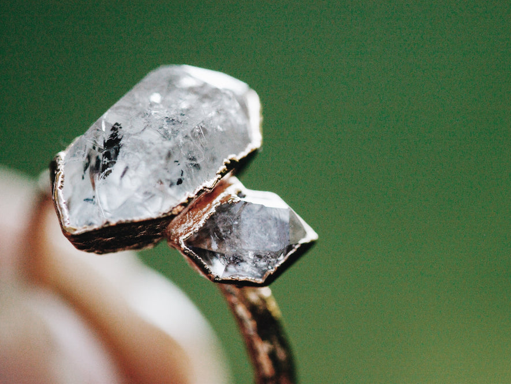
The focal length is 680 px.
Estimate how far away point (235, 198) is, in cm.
3.8
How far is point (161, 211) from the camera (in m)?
0.036
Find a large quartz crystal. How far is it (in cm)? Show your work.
Pixel: (153, 155)
Edges: (63, 228), (245, 84)
Span in the image = sqrt((245 - 63)**2 + (228 - 84)**2) = 232 px
Actual span ~ 1.2 cm
Distance = focal length * actual span / span in the image = 680 * 1.2 / 232 = 3.5 cm
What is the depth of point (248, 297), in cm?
4.5
